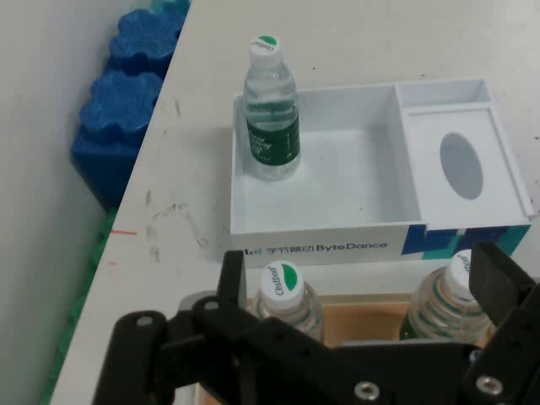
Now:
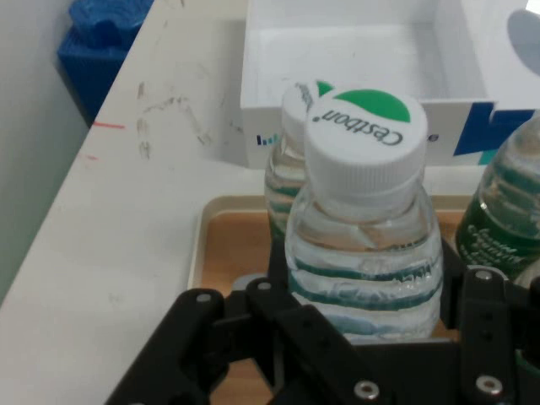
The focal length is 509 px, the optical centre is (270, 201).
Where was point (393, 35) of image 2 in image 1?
[354, 140]
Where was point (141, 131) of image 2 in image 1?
[150, 236]
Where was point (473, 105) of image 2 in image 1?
[410, 226]
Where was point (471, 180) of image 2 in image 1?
[416, 273]
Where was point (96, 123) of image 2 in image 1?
[113, 231]
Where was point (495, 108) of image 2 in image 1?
[427, 228]
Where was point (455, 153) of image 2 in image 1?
[402, 253]
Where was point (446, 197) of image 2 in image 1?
[395, 294]
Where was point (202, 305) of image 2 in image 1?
on the gripper
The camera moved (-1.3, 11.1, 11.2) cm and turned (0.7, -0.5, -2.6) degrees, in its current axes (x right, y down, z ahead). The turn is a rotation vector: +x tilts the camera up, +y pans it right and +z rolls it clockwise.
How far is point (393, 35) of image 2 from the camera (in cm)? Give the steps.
In image 1: (354, 140)
Lens distortion: small
Without the rotation = (354, 140) rotated by (-0.7, 0.5, 2.6) degrees = (361, 150)
Shift in y = 150 − 35 = 115 px
Pixels from centre = 150 − 201 = -51 px
Depth = (focal length × move down − pixels from centre × move ahead) ÷ shift = (509 × 11.1 − (-51) × 11.2) ÷ 115 = (5649.9 − (-571.2)) ÷ 115 = 6221.1 ÷ 115 = 54.1 cm
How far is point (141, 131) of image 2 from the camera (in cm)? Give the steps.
In image 1: (150, 236)
Lens distortion: small
Without the rotation = (150, 236) rotated by (-0.7, 0.5, 2.6) degrees = (153, 237)
Shift in y = 237 − 131 = 106 px
Pixels from centre = 237 − 201 = 36 px
Depth = (focal length × move down − pixels from centre × move ahead) ÷ shift = (509 × 11.1 − 36 × 11.2) ÷ 106 = (5649.9 − 403.2) ÷ 106 = 5246.7 ÷ 106 = 49.5 cm
